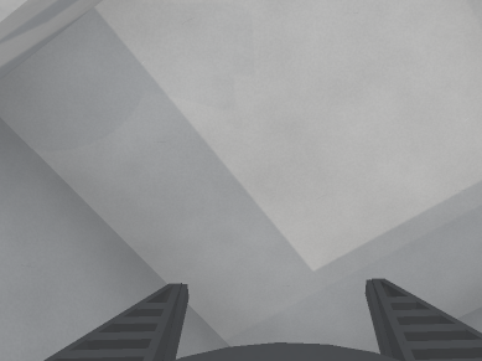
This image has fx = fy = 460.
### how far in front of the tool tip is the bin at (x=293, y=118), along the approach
around 0.062 m

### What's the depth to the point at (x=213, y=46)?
around 0.155 m

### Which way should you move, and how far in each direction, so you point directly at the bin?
0.007 m right, 0.021 m up

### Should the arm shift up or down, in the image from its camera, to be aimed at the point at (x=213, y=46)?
up

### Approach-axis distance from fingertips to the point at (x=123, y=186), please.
around 0.062 m

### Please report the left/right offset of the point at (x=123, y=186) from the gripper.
0.058 m left

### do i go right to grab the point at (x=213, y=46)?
no

